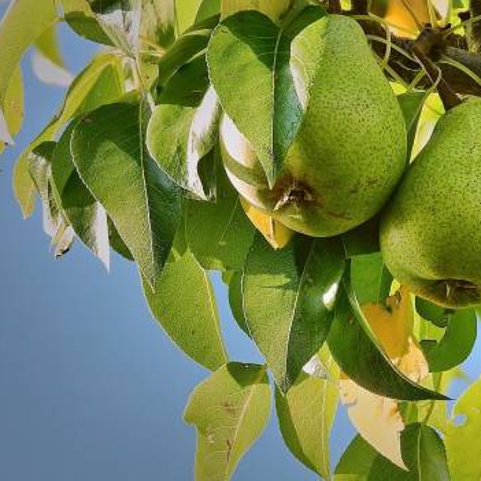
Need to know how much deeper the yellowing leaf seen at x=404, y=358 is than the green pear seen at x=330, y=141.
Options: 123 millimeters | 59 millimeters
123 millimeters
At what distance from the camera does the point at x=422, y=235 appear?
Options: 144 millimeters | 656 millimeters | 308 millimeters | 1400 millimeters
656 millimeters
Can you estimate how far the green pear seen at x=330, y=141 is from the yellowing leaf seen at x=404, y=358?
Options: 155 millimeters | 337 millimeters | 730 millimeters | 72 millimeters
155 millimeters
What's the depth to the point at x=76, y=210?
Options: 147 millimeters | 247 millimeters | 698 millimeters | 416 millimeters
698 millimeters
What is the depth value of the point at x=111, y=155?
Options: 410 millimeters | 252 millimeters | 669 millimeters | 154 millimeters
669 millimeters
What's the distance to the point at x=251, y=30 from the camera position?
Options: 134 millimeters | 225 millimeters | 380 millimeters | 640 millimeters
640 millimeters
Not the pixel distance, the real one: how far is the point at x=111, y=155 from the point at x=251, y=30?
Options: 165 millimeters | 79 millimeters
79 millimeters
